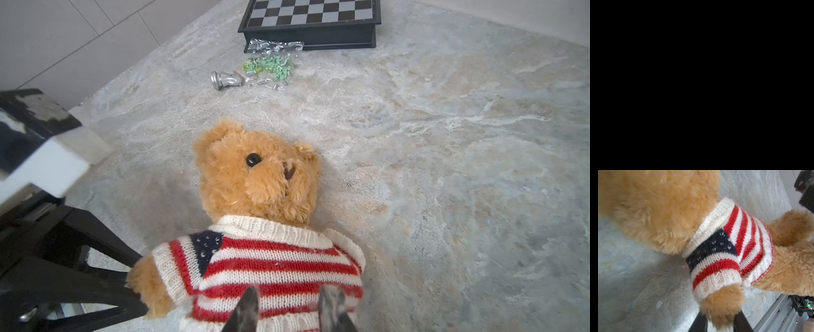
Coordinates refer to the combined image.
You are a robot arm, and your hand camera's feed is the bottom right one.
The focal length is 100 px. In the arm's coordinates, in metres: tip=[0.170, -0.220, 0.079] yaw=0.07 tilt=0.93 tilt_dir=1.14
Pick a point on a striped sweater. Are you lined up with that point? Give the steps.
Striped sweater: at (744, 238)
Spot straight below the gripper: (692, 300)
Offset right in the image ≈ 0.017 m
Offset up in the image ≈ 0.064 m
Image right, in the arm's axes = (cos(yaw), sin(yaw)) = (cos(0.07), sin(0.07)) = (0.998, 0.070)
Image up, in the arm's axes = (-sin(yaw), cos(yaw)) = (-0.070, 0.998)
Move = offset right × image right + offset up × image up = 0.017 × (0.998, 0.070) + 0.064 × (-0.070, 0.998) = (0.012, 0.065) m
New position = tip + move = (0.170, -0.220) + (0.012, 0.065) = (0.182, -0.155) m
Length of the move = √(0.012² + 0.065²) = 0.066 m
Lined up (within 0.02 m)? 0.066 ≥ 0.02, so no
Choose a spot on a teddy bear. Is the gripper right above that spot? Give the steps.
Teddy bear: at (653, 205)
Spot straight below the gripper: (692, 300)
Offset right in the image ≈ -0.065 m
Offset up in the image ≈ 0.070 m
Image right, in the arm's axes = (cos(yaw), sin(yaw)) = (cos(0.07), sin(0.07)) = (0.998, 0.070)
Image up, in the arm's axes = (-sin(yaw), cos(yaw)) = (-0.070, 0.998)
Move = offset right × image right + offset up × image up = -0.065 × (0.998, 0.070) + 0.070 × (-0.070, 0.998) = (-0.070, 0.065) m
New position = tip + move = (0.170, -0.220) + (-0.070, 0.065) = (0.100, -0.155) m
Length of the move = √((-0.070)² + 0.065²) = 0.096 m
Lined up (within 0.02 m)? 0.096 ≥ 0.02, so no
